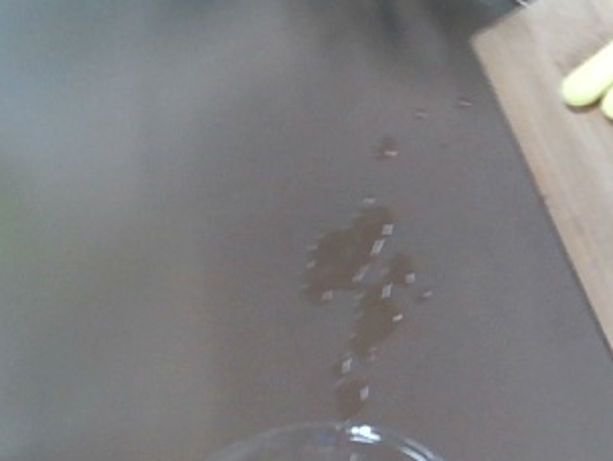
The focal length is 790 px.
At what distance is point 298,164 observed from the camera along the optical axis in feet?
1.671

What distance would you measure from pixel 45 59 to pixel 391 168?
0.452 meters

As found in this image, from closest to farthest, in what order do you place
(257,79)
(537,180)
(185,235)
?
(537,180)
(185,235)
(257,79)

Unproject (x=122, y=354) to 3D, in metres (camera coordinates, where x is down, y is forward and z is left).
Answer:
(0.082, 0.519, 0.118)

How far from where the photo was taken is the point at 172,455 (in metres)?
0.453

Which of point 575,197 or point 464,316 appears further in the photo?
point 464,316

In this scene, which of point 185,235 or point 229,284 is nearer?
point 229,284

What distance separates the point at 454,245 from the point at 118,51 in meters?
0.414

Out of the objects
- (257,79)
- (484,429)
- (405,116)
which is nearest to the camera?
(484,429)

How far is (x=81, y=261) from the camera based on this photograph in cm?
59.4

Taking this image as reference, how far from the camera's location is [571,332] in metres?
0.350

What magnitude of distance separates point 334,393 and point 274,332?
2.43 inches

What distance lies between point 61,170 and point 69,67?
0.124m

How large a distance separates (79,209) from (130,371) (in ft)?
0.562

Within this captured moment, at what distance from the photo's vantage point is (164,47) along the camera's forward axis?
2.190ft

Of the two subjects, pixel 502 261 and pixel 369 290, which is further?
pixel 369 290

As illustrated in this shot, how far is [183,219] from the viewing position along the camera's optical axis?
55.0 cm

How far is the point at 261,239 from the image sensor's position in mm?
496

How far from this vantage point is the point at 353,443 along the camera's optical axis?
0.174 metres

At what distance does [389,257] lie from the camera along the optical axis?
1.417 ft

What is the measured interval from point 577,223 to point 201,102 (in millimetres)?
333

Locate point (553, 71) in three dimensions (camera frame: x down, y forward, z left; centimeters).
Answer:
(-8.3, 40.6, -13.0)

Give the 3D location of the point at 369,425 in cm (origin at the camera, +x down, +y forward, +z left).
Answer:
(9.8, 38.8, -3.2)
